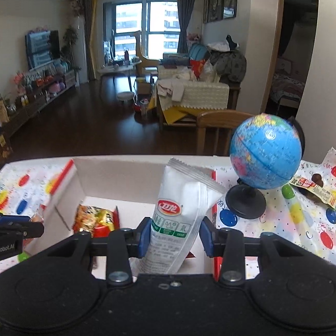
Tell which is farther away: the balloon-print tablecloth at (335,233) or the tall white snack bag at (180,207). the balloon-print tablecloth
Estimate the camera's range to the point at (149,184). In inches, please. around 14.5 inches
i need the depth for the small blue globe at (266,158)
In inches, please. around 10.5 inches
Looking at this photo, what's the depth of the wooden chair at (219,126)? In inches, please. around 30.4 inches
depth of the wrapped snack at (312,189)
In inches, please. around 15.4 inches
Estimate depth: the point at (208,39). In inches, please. around 114.0 inches
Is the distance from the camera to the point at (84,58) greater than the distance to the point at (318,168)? yes
